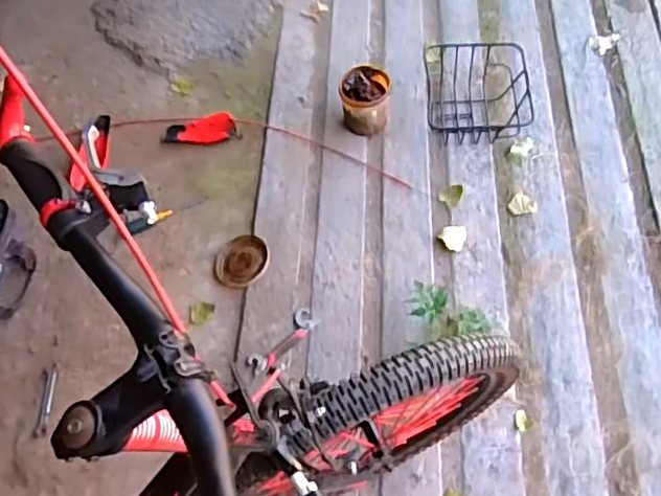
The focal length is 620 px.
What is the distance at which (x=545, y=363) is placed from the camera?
1.229m

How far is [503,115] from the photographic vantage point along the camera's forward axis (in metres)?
1.531

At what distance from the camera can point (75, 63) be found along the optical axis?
176.2 centimetres

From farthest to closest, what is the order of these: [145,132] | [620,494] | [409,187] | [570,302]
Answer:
1. [145,132]
2. [409,187]
3. [570,302]
4. [620,494]

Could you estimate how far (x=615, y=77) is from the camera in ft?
5.088

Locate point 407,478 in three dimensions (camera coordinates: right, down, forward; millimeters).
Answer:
(143, 430, 1151)

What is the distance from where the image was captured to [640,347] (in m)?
1.203

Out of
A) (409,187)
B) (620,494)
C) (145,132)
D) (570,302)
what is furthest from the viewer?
(145,132)

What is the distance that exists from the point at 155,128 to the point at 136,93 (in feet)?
0.382

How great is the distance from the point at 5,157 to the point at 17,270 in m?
0.970

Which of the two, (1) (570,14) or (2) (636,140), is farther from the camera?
(1) (570,14)

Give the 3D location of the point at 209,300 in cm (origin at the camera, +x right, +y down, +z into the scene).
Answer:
(-26.5, 11.6, 135.4)

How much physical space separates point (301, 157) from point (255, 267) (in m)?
0.315

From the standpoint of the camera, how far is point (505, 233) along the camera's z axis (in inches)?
54.27

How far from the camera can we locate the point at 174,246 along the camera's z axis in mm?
1453

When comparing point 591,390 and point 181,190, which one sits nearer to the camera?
point 591,390

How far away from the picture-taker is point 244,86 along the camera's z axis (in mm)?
1632

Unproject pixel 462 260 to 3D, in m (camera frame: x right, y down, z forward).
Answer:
(0.288, 0.026, 1.345)

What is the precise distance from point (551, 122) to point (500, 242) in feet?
1.205

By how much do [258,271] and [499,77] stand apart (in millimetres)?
773

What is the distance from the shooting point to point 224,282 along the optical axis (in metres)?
1.366

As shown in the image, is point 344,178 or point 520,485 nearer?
point 520,485

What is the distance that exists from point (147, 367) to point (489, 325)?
3.008ft
